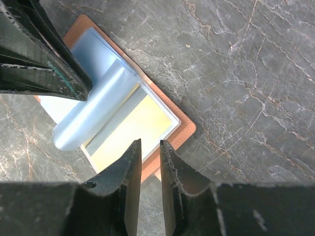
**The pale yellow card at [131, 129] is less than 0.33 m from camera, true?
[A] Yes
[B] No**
[A]

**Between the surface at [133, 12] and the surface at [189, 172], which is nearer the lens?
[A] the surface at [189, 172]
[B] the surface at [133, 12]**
[A]

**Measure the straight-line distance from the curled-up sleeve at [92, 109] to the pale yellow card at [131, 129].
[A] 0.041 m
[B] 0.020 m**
[A]

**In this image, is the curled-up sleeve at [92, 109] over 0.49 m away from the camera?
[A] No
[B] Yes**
[A]

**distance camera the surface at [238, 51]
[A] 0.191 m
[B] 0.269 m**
[A]

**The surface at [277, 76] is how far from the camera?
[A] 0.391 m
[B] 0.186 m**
[B]

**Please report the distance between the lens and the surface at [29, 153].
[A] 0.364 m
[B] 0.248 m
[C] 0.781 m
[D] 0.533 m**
[B]

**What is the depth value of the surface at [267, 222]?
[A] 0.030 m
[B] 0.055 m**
[A]

